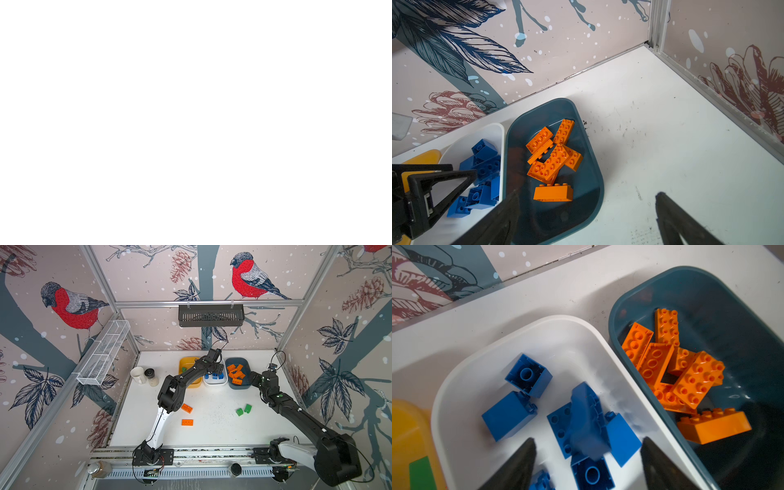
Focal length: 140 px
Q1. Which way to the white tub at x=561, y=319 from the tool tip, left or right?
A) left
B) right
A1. A) left

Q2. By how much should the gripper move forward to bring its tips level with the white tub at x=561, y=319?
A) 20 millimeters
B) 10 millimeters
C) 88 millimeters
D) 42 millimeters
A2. C) 88 millimeters

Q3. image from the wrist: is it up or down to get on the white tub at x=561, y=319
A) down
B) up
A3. B) up

